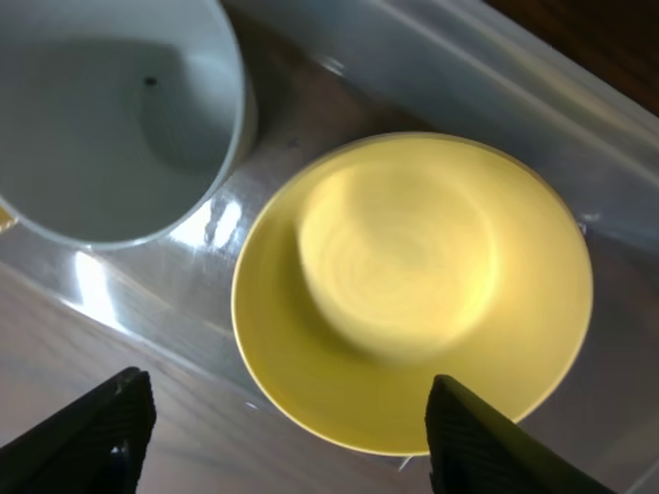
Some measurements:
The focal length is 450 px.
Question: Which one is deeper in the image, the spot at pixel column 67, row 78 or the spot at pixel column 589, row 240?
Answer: the spot at pixel column 589, row 240

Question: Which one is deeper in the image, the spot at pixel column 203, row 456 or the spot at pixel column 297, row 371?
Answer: the spot at pixel column 203, row 456

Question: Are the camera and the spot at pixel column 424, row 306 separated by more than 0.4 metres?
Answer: no

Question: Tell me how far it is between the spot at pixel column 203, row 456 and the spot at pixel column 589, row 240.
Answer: 0.223 metres

